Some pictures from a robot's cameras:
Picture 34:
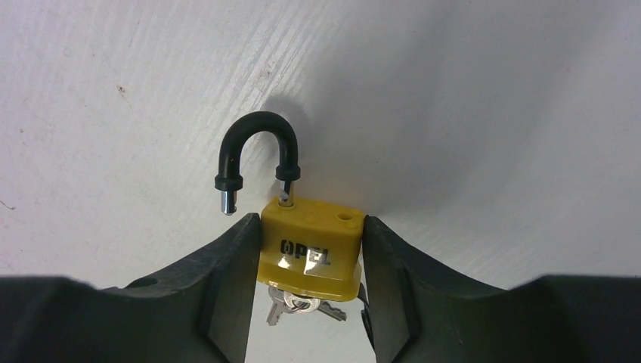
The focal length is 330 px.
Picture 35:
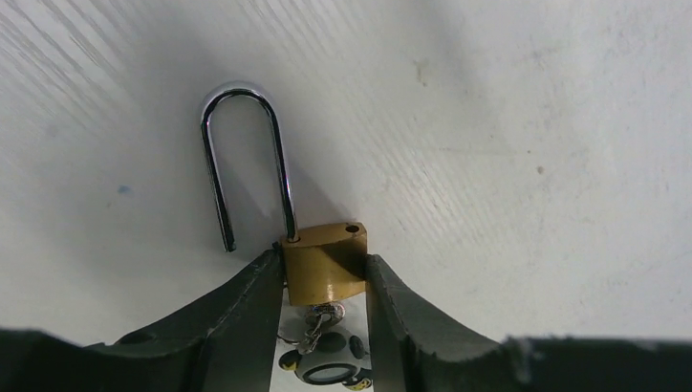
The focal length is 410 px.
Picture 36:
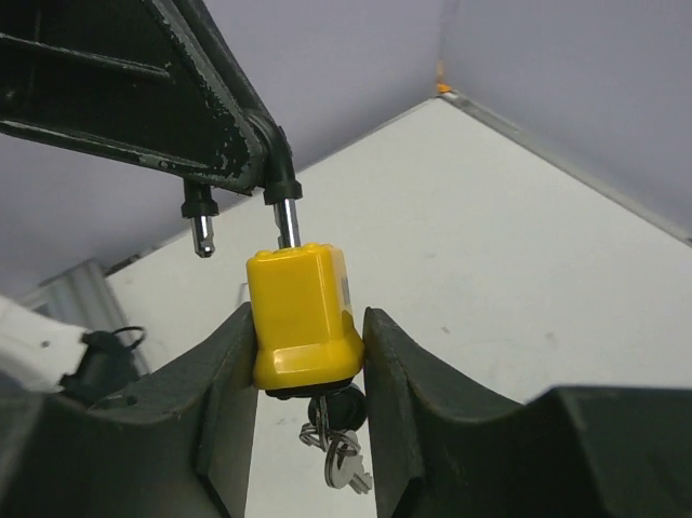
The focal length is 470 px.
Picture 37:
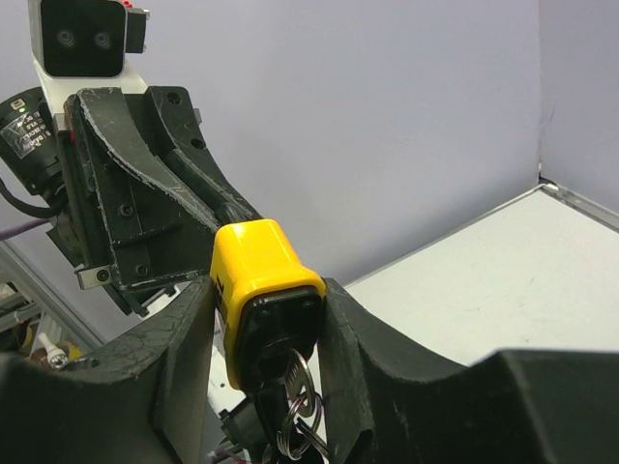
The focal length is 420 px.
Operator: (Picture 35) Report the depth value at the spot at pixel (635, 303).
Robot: 24.6 cm
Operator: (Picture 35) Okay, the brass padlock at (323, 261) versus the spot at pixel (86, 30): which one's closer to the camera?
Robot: the spot at pixel (86, 30)
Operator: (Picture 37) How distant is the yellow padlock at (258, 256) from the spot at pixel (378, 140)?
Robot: 72.5 cm
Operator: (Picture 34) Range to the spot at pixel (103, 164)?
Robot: 16.3 cm
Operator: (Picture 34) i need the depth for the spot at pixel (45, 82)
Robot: 14.8 cm
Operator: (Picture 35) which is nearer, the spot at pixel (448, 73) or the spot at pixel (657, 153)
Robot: the spot at pixel (448, 73)
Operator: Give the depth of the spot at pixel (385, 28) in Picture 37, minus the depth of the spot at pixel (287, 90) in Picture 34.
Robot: 56.4 cm
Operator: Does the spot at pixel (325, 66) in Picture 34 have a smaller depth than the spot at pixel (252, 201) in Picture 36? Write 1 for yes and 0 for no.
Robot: 1
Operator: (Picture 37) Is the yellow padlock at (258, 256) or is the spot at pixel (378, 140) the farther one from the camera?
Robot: the spot at pixel (378, 140)
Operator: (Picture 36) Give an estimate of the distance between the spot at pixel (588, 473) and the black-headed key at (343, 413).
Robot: 9.8 cm
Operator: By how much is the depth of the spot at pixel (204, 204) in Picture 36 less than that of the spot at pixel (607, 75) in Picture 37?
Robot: 60.6 cm
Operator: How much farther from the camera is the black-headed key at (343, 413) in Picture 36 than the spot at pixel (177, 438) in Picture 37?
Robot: 4.7 cm
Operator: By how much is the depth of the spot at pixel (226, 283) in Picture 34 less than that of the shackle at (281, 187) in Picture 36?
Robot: 3.8 cm
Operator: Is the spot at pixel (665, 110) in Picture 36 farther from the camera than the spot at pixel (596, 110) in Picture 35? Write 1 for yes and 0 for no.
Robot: 1
